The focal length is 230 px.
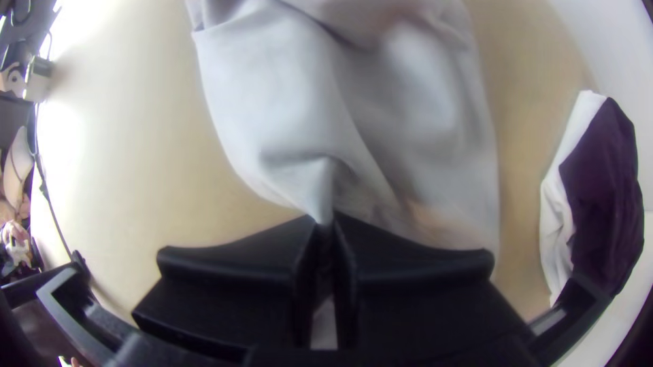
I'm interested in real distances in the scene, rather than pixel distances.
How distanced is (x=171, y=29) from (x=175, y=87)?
0.212 feet

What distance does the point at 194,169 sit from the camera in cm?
15.2

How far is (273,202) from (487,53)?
212 millimetres

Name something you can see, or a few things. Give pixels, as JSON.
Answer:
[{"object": "t-shirt", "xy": [273, 101]}]

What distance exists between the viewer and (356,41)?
14.5 centimetres

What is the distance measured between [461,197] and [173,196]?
213 mm

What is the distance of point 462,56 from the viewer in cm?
15.0

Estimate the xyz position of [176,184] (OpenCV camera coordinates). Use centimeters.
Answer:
(-11.5, 2.2, 15.2)

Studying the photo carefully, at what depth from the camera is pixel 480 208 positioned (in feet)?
0.466

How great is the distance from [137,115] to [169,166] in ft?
0.205

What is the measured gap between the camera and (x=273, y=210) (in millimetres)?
151

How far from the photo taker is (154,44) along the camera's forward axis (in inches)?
6.11

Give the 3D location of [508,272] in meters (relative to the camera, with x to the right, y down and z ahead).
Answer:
(0.168, 0.108, 0.147)

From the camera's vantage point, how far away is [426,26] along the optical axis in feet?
0.492

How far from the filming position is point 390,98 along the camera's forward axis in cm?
14.0
